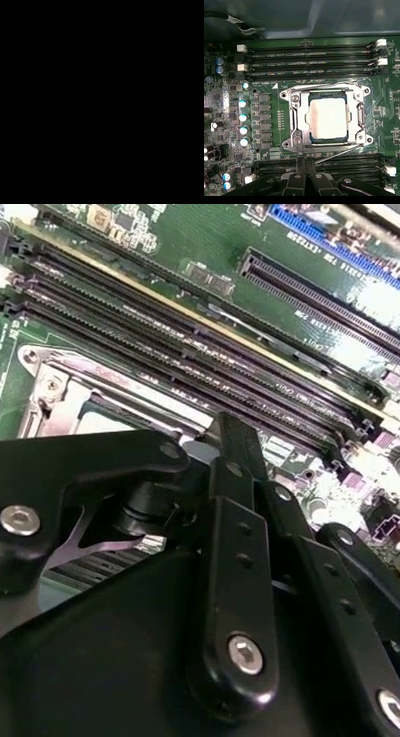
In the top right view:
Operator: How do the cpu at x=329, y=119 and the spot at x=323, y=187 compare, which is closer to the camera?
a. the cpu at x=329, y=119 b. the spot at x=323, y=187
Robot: b
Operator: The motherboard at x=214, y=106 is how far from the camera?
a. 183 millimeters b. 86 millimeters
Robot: a
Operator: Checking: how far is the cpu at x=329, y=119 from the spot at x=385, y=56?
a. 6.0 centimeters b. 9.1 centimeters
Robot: b
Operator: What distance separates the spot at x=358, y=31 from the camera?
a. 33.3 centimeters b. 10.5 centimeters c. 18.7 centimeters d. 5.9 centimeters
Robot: c
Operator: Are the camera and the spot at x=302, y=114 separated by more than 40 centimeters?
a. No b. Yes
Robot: a
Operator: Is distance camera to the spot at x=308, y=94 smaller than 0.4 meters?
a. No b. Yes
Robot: b
